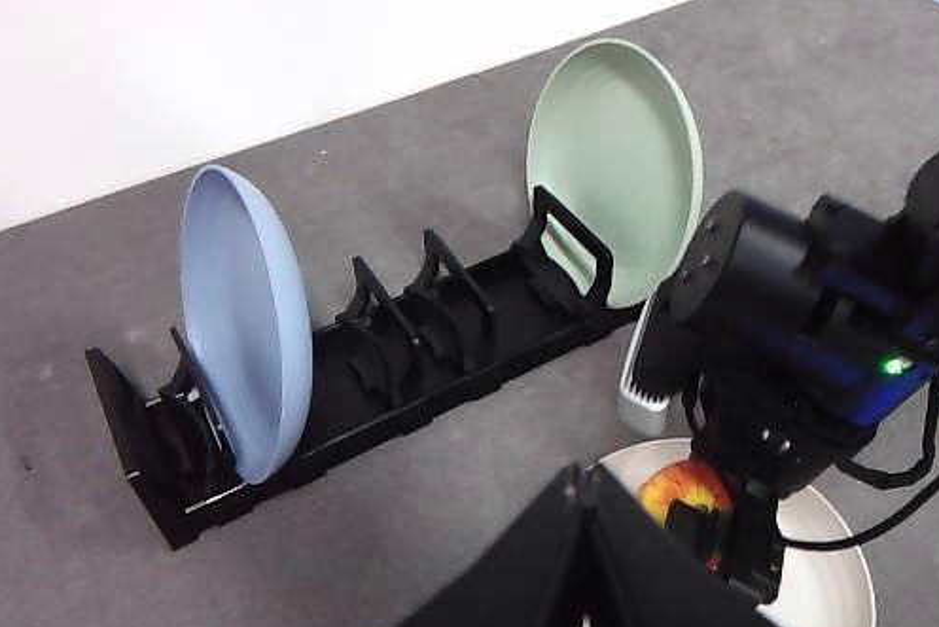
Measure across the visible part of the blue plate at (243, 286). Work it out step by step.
Physical size ≈ 18.3 cm
Edges: (221, 168), (272, 472)
Size in pixels = √((272 − 221)² + (472 − 168)²) = 308 px
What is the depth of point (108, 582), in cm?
52.8
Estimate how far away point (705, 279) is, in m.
0.33
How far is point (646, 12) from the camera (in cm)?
104.1
